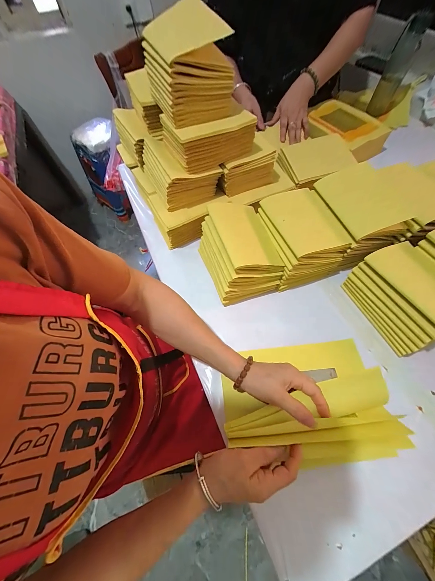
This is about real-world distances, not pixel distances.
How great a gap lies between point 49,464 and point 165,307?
19.3 cm

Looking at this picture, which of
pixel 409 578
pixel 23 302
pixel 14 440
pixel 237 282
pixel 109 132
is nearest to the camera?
pixel 14 440

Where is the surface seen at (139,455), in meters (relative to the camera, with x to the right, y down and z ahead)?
(-0.137, 0.287, 0.388)

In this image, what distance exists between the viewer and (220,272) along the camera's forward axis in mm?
426

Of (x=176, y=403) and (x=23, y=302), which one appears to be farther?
(x=176, y=403)

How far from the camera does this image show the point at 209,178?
473 millimetres

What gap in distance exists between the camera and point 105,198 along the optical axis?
69.59 inches

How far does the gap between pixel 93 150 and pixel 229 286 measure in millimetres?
1507

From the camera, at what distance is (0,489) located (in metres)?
0.134

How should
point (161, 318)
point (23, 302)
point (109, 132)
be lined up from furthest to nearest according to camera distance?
point (109, 132)
point (161, 318)
point (23, 302)

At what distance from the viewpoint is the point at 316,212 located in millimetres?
492

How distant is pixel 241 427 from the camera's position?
280 mm

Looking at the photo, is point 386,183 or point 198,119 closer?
point 198,119

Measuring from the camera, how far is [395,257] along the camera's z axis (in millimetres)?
395

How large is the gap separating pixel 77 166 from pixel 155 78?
5.647 feet

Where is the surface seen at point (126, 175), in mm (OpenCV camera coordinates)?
(-282, -354, 683)

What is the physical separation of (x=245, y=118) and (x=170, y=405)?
0.588 metres

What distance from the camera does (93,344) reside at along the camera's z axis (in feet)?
0.629

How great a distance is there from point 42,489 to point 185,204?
1.585 ft

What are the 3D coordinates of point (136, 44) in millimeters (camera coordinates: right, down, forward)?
(-347, -1045, 941)

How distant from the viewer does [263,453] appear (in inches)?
10.44

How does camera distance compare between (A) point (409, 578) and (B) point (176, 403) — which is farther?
(A) point (409, 578)

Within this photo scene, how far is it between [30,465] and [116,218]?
205.2cm
